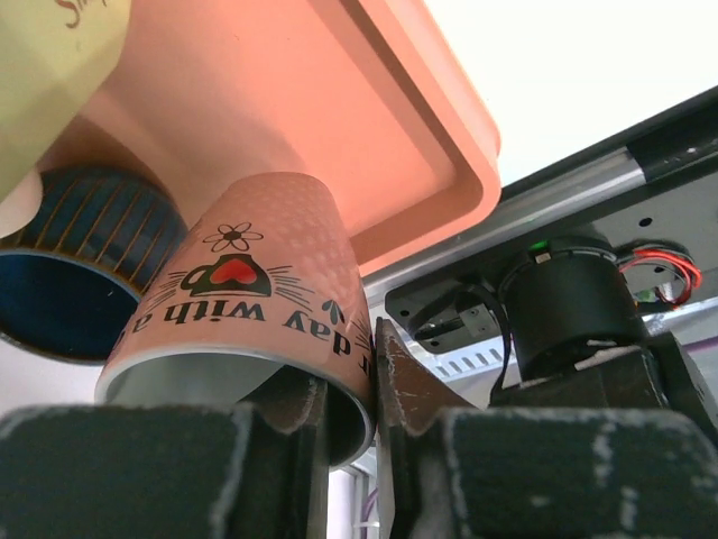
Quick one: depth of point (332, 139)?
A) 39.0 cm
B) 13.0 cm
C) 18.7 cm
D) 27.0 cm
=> C)
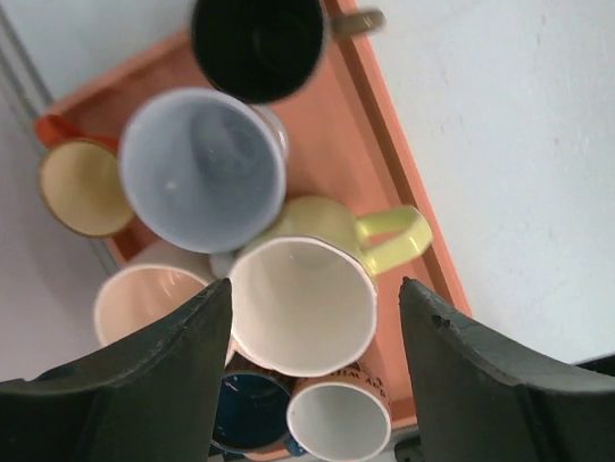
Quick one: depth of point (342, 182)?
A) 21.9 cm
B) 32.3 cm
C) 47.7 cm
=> B)
